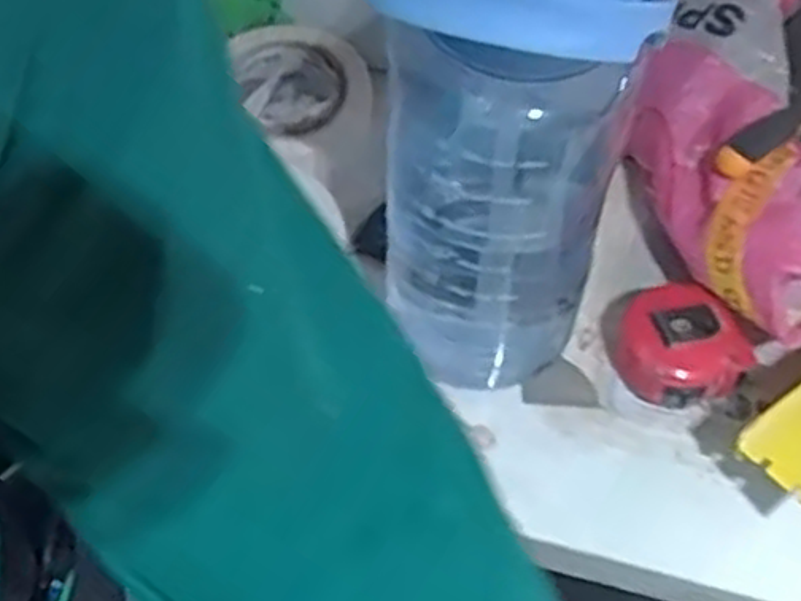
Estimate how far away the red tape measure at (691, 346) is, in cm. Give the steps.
Endpoints: (608, 345), (754, 346)
True size ~ 8.0 cm
Apparent size = sqrt((754 - 608)**2 + (346 - 345)**2) = 146 px
Focal length ~ 1050 px
Distance from the camera = focal length * true size / apparent size = 1050 * 8.0 / 146 = 57.5 cm
